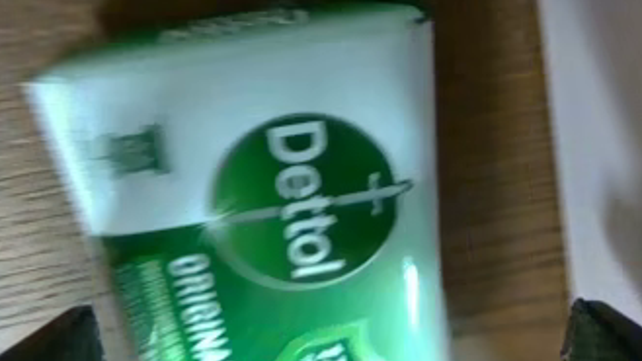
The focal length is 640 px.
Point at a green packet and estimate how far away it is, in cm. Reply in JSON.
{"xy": [239, 123], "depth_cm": 8.7}
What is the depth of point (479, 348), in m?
0.14
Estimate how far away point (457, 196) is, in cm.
12.7
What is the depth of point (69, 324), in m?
0.09
